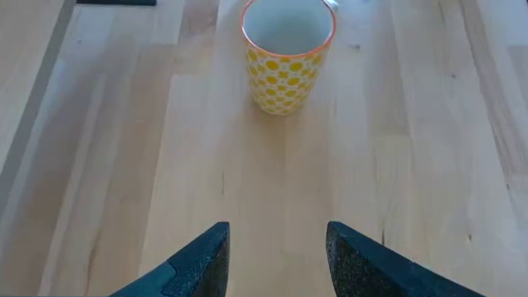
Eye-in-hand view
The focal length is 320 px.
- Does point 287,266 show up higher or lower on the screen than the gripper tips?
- In the shot, point 287,266 appears lower than the gripper tips.
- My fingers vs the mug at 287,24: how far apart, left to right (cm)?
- Probably 2.9 cm right.
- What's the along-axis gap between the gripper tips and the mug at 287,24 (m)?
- Something like 0.262 m.
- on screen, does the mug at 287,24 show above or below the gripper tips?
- The mug at 287,24 appears above the gripper tips in the image.
